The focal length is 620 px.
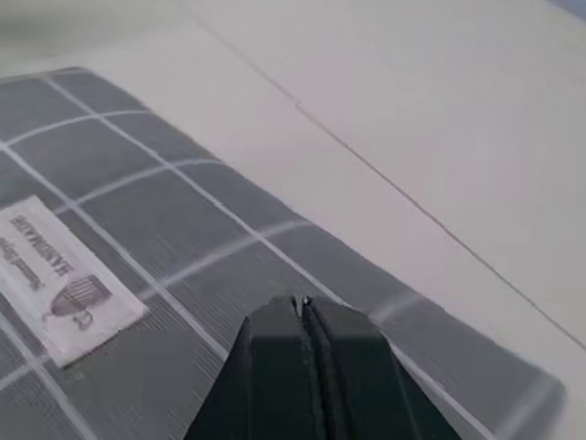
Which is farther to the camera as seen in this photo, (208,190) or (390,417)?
(208,190)

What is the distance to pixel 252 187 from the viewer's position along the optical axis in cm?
23.1

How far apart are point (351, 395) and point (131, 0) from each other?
364 millimetres

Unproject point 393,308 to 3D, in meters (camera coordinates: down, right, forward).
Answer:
(0.027, 0.030, 0.189)

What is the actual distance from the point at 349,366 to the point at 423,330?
0.398ft

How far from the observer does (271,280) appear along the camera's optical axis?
18.3cm

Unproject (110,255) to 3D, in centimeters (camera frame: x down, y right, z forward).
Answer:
(1.0, -5.3, 17.5)

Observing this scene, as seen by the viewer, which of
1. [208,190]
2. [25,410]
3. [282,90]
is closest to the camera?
[25,410]

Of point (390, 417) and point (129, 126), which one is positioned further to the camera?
point (129, 126)

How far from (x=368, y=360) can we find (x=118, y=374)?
0.092 meters

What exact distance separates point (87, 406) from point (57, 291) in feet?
0.121

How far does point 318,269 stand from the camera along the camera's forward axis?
0.640ft

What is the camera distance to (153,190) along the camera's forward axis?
0.205 metres

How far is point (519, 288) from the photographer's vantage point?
0.852ft

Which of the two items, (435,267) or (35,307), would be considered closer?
(35,307)

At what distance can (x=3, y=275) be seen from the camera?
0.161 meters

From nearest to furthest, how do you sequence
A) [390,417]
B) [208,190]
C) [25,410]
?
[390,417]
[25,410]
[208,190]

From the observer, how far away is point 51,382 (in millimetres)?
140

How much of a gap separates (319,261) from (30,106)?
0.413 feet

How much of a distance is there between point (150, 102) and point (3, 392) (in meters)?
0.178

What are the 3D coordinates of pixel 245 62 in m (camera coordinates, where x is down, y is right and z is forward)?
(-0.087, -0.027, 0.354)

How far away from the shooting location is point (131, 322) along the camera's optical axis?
0.158 metres

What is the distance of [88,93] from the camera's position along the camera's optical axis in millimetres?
255
